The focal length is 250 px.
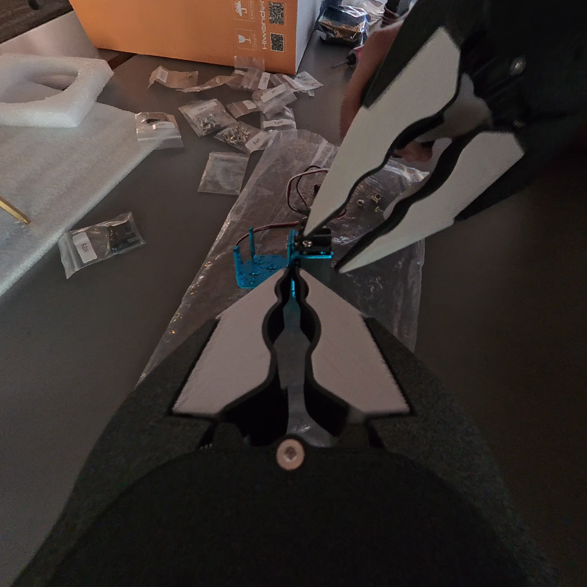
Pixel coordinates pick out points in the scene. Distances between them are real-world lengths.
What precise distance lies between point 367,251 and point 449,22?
3.83 inches

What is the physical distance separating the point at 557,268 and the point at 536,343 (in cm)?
8.1

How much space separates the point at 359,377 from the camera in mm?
72

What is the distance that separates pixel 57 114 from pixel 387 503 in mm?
393

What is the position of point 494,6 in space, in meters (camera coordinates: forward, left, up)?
(0.097, -0.079, 0.112)

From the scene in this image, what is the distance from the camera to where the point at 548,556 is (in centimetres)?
13.1

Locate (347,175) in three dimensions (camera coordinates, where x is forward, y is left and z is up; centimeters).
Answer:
(12.2, -2.6, 5.8)

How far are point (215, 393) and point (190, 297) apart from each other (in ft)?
0.446

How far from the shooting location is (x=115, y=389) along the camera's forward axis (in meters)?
0.160

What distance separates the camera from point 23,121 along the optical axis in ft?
0.833

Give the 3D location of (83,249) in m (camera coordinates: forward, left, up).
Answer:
(0.199, 0.168, 0.035)

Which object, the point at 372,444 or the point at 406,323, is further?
the point at 406,323

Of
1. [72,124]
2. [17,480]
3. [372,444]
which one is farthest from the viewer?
[72,124]

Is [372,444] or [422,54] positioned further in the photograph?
[422,54]

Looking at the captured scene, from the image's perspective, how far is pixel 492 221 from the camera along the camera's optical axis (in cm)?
23.2

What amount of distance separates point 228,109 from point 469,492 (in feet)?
1.221

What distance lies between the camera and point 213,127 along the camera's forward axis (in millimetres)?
272

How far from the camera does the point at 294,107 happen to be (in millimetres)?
300

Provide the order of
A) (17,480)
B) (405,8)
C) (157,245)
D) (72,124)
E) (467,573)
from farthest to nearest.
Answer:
(405,8) → (72,124) → (157,245) → (17,480) → (467,573)

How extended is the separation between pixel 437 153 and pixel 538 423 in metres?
0.257

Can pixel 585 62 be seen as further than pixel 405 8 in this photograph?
No

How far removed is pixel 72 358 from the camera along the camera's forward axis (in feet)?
0.547

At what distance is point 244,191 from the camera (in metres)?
0.237
